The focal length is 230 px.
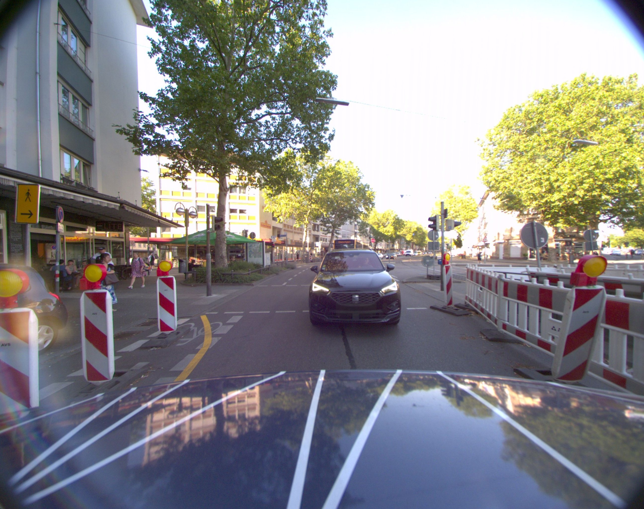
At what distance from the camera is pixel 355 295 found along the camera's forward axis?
13.2ft

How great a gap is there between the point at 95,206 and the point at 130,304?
394 centimetres

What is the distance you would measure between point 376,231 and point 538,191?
4881 cm

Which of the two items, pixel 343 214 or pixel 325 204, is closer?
pixel 325 204

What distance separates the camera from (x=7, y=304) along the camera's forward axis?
3330mm

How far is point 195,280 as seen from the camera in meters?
11.3

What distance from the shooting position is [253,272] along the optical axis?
13.0 m

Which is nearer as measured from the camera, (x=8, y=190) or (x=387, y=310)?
(x=387, y=310)

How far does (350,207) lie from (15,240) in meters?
39.3

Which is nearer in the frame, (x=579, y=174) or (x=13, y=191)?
(x=13, y=191)

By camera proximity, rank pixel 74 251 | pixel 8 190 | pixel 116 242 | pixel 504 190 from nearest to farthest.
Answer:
pixel 8 190
pixel 116 242
pixel 504 190
pixel 74 251

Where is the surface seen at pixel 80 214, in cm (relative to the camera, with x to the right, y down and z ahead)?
(-1109, -195, 1033)

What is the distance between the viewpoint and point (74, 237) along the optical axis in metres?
11.0

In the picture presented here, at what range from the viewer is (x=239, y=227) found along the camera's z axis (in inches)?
1263

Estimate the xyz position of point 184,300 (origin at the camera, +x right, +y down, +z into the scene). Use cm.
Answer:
(-502, 156, 820)

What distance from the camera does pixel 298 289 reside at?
33.9 ft

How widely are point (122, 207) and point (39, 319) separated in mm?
7637

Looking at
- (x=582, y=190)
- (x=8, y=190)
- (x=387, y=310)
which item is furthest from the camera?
(x=582, y=190)

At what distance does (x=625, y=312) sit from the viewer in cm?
210

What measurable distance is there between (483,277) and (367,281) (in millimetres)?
2399

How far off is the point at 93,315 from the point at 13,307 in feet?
7.02

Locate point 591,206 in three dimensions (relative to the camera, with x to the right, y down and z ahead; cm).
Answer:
(3006, -570, 2536)

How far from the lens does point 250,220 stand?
32.5 m
